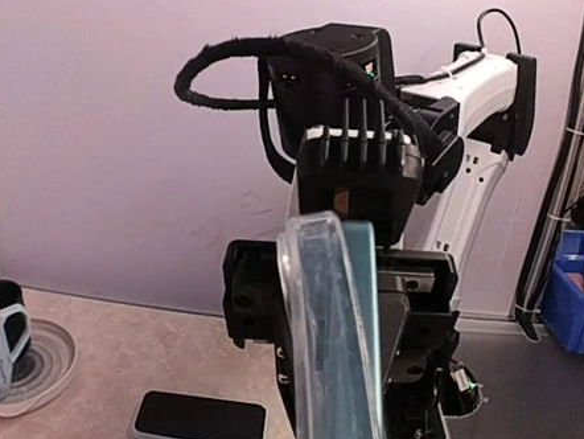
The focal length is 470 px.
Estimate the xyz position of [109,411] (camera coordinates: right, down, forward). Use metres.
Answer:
(-0.223, 0.223, 0.496)

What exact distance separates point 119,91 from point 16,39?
0.223 meters

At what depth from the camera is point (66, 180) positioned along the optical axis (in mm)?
736

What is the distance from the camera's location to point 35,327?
0.603 meters

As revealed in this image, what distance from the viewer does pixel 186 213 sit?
74.3 cm

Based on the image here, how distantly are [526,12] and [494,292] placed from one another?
47.2 cm

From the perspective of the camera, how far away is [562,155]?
651 millimetres

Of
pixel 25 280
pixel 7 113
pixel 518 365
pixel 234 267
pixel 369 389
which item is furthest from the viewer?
pixel 25 280

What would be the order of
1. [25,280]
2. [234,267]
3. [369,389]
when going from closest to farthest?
[369,389] → [234,267] → [25,280]

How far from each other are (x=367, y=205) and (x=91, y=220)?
0.718m

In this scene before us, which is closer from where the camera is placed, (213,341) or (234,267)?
(234,267)

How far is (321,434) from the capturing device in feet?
0.237

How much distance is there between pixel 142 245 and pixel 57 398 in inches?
12.71

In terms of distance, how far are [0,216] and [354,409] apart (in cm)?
89.8

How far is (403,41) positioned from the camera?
622 millimetres

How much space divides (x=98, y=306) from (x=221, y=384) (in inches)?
10.57

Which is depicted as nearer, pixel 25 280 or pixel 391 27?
pixel 391 27

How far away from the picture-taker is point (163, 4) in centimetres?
62.5

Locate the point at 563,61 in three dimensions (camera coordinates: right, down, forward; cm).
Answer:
(40.8, -25.1, 60.4)

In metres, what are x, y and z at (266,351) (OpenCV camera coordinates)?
(-0.038, 0.186, 0.645)

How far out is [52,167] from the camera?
28.73 inches

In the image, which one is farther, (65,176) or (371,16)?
(65,176)

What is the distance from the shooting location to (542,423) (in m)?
0.514
